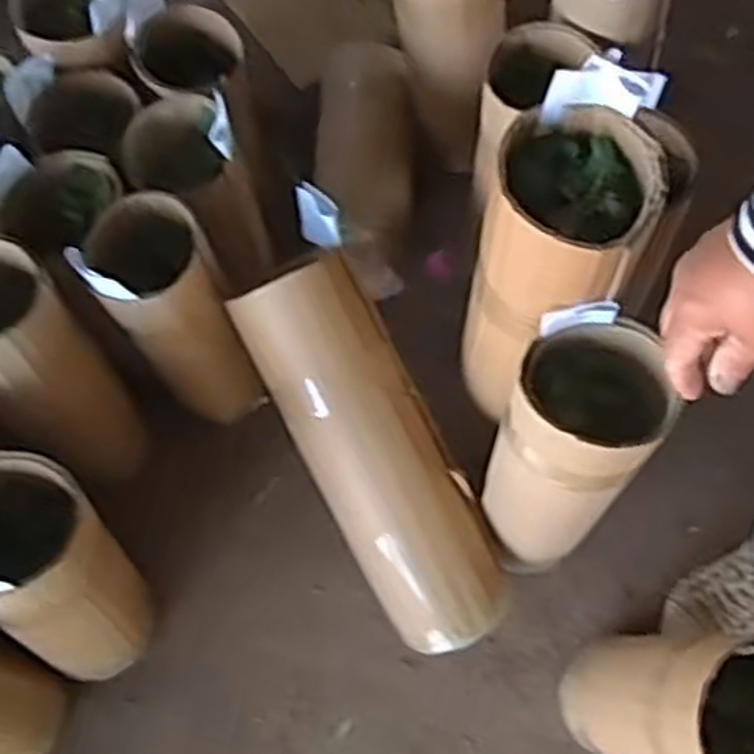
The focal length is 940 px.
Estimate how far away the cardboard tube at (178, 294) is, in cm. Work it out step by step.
Edge pixels: (107, 208), (257, 408)
True span ≈ 27.5 cm
Span in pixels = √((257 − 107)² + (408 − 208)²) = 250 px
Depth = focal length × true span / span in pixels = 940 × 27.5 / 250 = 103.4 cm
